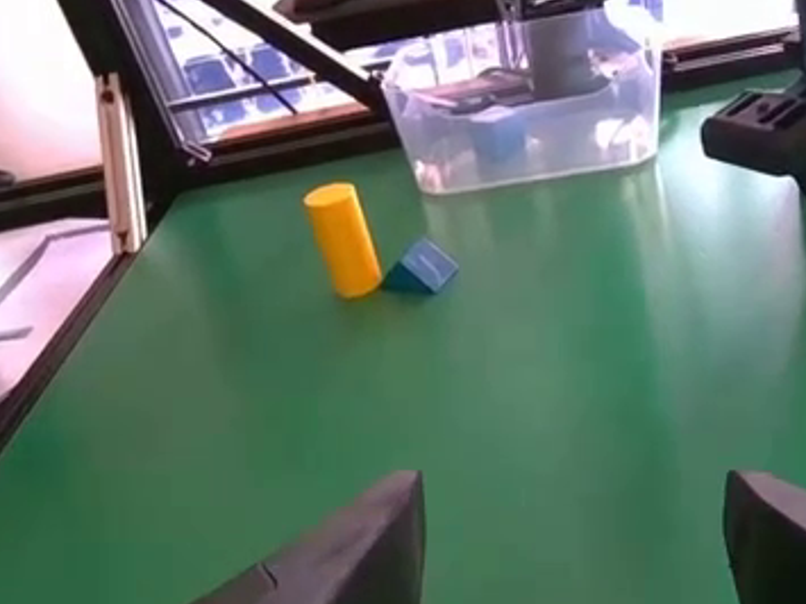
### Would a 5 inches advance of the TCP along its approach vector fall short of the yellow cylinder? Reply YES or NO.
YES.

### Side of the yellow cylinder with respect to the end effector: left or right?
Left.

